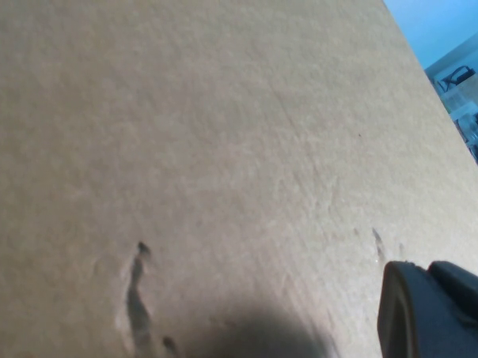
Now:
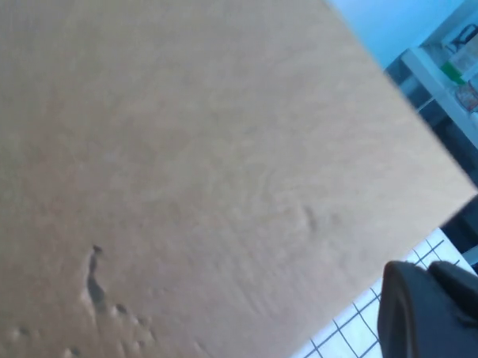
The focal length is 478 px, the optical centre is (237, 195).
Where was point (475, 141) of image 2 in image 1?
hidden
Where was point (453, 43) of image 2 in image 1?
[444, 80]
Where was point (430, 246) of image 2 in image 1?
hidden
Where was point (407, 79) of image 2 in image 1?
hidden
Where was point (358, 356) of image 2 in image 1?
out of view
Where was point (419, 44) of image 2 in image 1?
hidden
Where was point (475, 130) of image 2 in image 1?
hidden
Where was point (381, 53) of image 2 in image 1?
hidden
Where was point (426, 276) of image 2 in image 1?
on the gripper
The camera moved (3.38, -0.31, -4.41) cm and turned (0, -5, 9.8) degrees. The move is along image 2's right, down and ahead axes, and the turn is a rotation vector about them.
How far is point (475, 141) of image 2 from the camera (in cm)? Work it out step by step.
In image 1: hidden, so can't triangulate
Estimated depth ~ 114.6 cm
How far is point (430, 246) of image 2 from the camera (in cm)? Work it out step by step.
In image 1: hidden, so can't triangulate
Estimated depth ~ 74.7 cm
